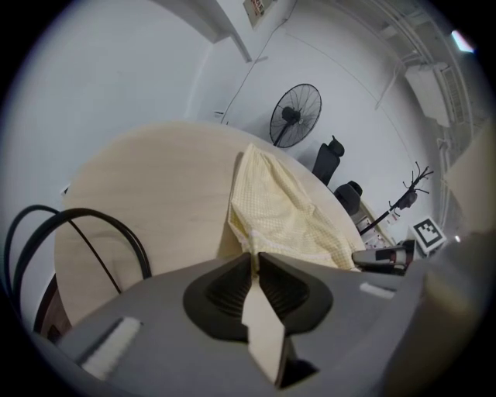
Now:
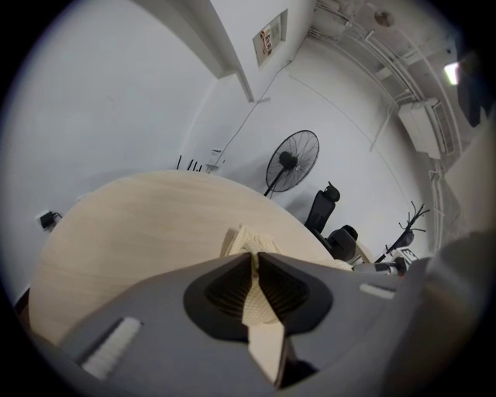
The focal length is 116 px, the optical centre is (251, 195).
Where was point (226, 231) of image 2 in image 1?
[239, 153]
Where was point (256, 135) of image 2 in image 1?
[257, 94]
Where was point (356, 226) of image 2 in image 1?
[362, 185]
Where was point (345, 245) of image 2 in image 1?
[349, 200]
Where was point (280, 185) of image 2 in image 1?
[285, 140]
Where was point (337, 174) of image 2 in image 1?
[342, 130]
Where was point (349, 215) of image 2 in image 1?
[353, 171]
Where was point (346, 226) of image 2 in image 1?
[350, 182]
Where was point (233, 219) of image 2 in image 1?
[243, 148]
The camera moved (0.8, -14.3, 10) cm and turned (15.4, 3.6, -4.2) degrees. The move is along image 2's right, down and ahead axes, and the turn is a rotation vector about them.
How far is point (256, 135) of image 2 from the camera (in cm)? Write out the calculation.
Same point in image 1: (257, 94)
Lens distortion: too large to triangulate
Depth by eye ~ 148.9 cm
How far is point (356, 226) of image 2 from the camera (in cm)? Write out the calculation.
Same point in image 1: (362, 185)
Lens distortion: too large to triangulate
Depth by eye ~ 171.2 cm
